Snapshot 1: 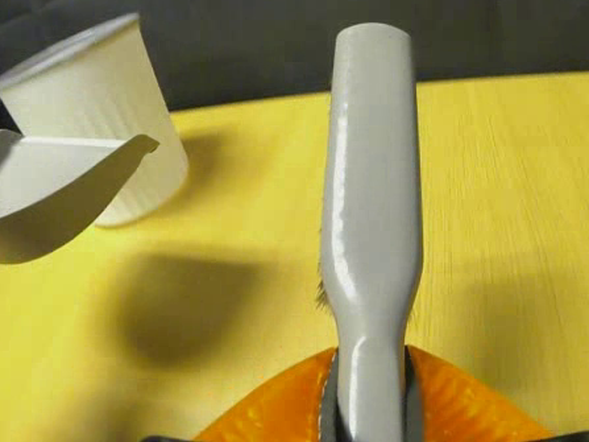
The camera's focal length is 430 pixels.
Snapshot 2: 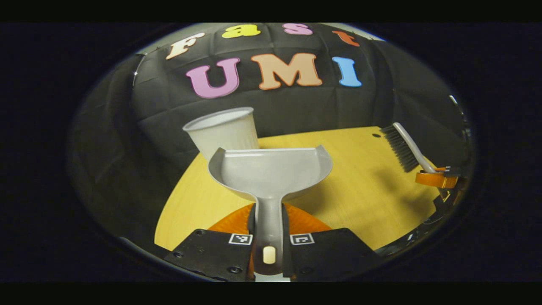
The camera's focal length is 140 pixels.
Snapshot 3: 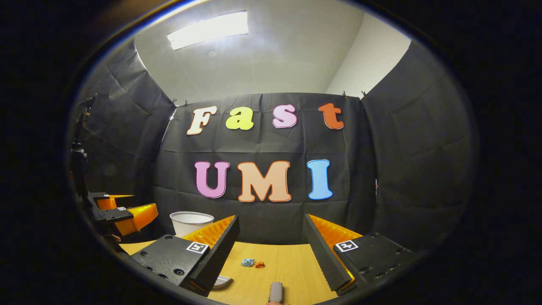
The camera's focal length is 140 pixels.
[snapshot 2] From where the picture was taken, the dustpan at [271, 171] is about 21.3 cm away.
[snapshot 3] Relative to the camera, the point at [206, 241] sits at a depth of 7.9 cm.
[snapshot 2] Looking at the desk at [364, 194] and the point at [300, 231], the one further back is the desk at [364, 194].
